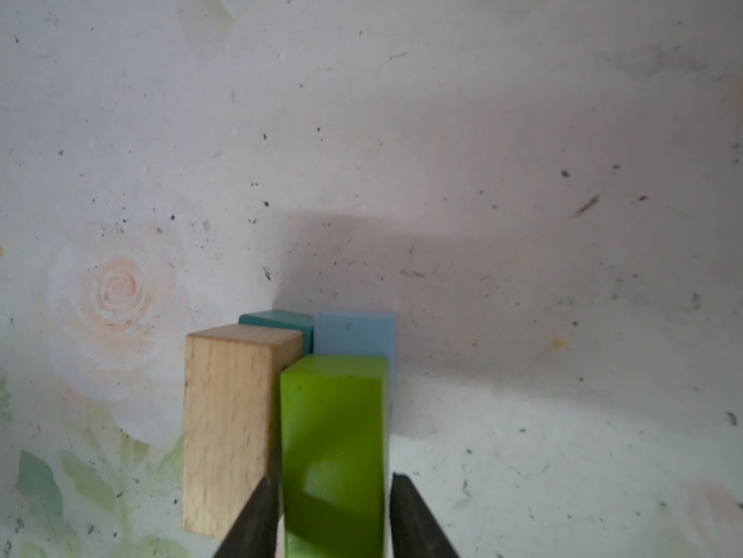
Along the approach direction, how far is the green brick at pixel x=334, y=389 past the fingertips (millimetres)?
Around 8 mm forward.

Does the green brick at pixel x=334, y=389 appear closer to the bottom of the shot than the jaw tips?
No.

